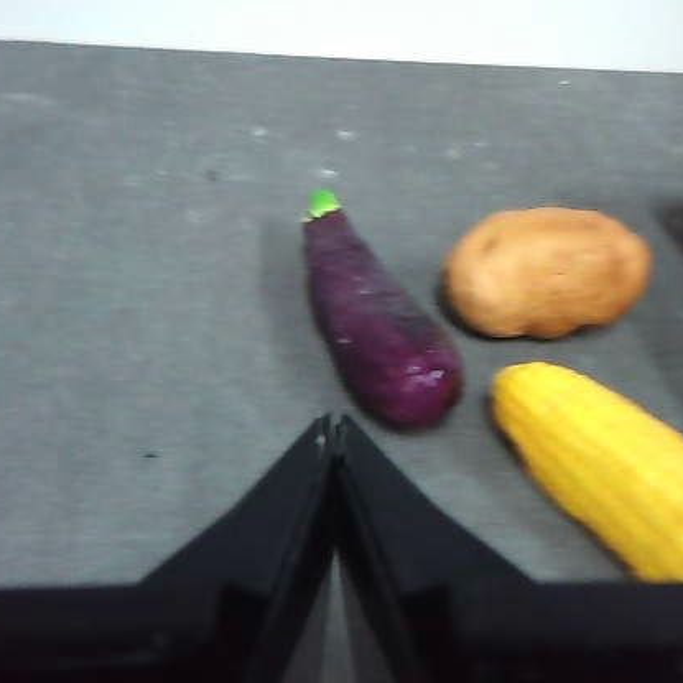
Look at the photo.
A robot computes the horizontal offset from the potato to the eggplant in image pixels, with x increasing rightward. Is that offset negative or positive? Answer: negative
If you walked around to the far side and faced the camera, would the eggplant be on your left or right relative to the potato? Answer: right
